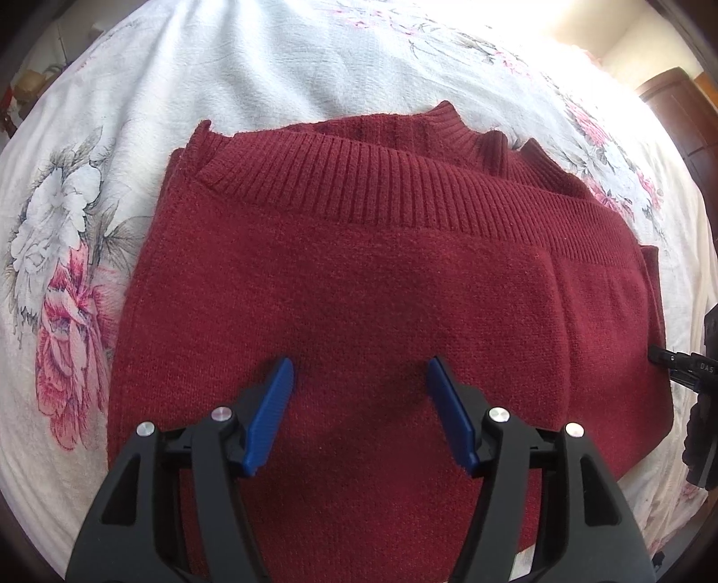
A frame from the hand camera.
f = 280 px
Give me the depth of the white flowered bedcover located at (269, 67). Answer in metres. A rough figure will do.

0.20 metres

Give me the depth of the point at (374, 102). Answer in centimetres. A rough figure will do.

20 centimetres

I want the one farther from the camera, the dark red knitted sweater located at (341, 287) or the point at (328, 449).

the dark red knitted sweater located at (341, 287)

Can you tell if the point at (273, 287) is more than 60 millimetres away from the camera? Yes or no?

yes

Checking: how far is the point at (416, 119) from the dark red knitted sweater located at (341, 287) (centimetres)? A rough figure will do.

15 centimetres

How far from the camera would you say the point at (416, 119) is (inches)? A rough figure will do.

7 inches

